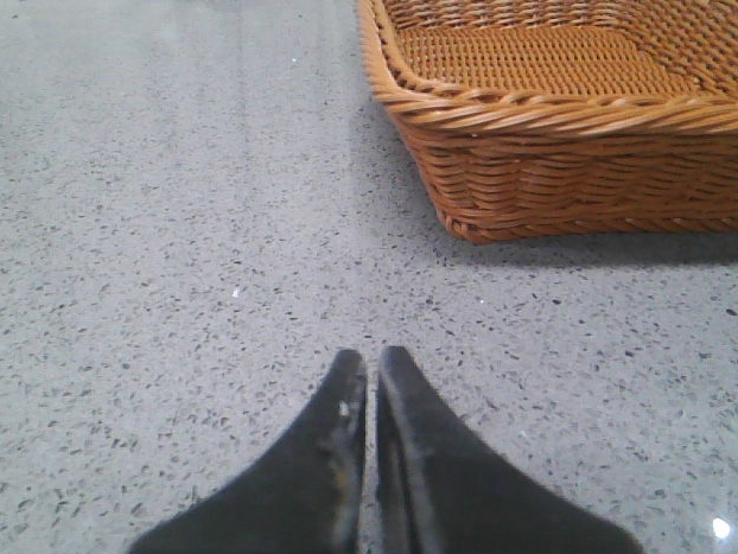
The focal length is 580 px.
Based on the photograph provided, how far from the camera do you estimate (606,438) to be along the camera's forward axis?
0.164 meters

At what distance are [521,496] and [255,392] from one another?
0.123 m

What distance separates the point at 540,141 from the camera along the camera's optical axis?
0.604ft

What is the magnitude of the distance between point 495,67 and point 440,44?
6.0 centimetres

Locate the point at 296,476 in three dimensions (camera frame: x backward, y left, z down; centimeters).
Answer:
(-6.7, 0.8, 2.2)

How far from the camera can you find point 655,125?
17.5 cm

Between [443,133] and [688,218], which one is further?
[688,218]

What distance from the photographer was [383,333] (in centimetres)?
19.7

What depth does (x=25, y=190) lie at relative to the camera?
0.272 metres

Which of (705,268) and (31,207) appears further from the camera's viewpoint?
(31,207)

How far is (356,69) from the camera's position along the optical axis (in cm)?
41.2

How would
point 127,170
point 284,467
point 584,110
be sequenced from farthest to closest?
point 127,170 > point 584,110 > point 284,467

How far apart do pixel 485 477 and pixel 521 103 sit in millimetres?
138

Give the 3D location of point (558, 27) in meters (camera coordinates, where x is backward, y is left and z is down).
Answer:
(-0.450, -0.147, -0.194)

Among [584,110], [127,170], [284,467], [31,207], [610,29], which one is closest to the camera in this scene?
[284,467]

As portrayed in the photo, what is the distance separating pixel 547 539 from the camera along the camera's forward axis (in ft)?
0.179

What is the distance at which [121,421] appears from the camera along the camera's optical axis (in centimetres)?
16.8

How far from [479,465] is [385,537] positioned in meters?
0.028

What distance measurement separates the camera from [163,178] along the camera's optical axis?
0.928 feet

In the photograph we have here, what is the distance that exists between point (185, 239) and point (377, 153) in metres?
0.114

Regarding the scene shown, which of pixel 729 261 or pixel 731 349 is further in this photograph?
pixel 729 261

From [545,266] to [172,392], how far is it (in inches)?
5.56

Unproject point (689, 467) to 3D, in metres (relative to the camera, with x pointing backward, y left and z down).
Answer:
(-0.157, -0.084, 0.050)
